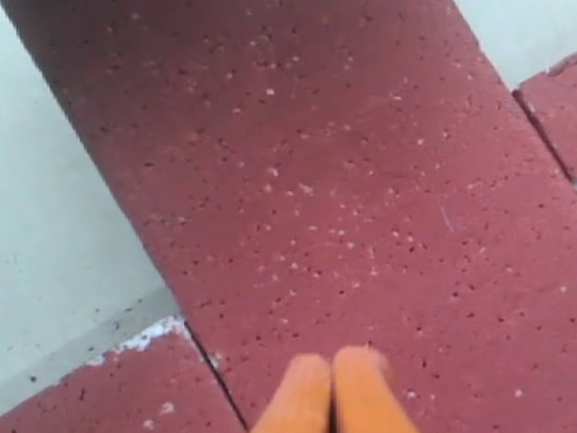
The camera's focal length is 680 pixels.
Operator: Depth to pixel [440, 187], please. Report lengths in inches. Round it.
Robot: Around 8in.
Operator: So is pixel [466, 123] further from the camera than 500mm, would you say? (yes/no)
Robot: no
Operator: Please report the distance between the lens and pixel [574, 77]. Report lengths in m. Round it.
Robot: 0.19m.
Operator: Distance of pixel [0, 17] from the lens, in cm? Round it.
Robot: That's 27cm.
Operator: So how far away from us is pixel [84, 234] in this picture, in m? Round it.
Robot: 0.26m, roughly.
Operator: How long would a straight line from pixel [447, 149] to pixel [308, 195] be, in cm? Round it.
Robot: I get 4cm.
